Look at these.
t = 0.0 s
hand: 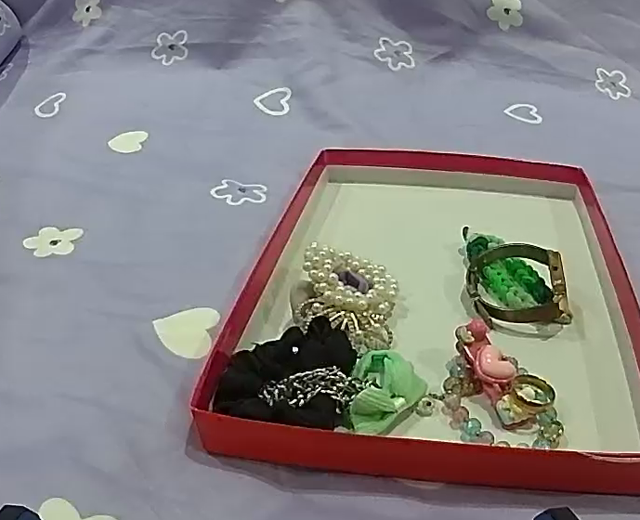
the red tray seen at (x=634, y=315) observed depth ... 10.8 inches.
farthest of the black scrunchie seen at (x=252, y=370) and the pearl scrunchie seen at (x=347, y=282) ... The pearl scrunchie.
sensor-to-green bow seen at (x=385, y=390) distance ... 10.1 inches.
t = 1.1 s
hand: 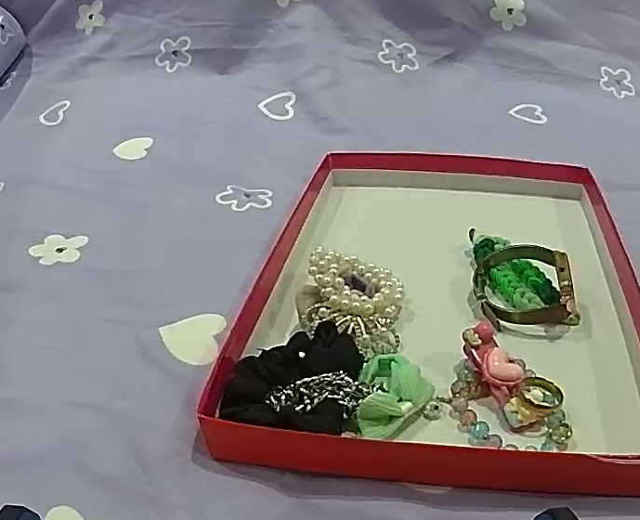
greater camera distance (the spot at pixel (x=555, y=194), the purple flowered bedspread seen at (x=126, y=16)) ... The purple flowered bedspread seen at (x=126, y=16).
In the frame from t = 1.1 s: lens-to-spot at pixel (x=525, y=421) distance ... 9.4 inches.
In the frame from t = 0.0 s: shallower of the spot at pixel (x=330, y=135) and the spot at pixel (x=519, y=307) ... The spot at pixel (x=519, y=307).
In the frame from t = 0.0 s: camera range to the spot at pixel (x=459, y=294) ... 13.2 inches.
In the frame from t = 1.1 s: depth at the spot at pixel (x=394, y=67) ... 22.3 inches.
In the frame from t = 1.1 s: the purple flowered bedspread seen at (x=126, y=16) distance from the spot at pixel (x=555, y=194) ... 19.6 inches.
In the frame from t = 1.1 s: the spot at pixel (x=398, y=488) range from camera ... 8.8 inches.
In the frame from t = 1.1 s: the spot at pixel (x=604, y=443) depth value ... 9.1 inches.
